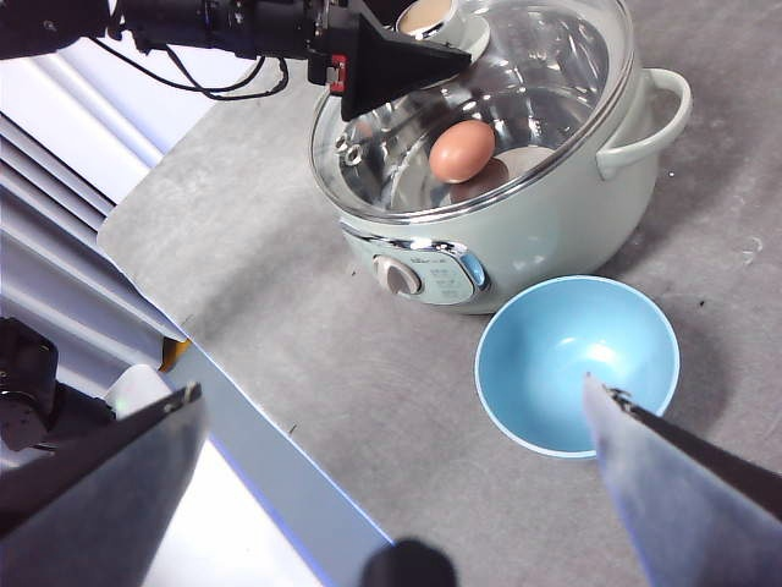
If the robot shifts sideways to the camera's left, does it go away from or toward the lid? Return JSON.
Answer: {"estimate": "away from"}
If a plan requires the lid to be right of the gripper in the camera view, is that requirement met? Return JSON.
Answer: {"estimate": "yes"}
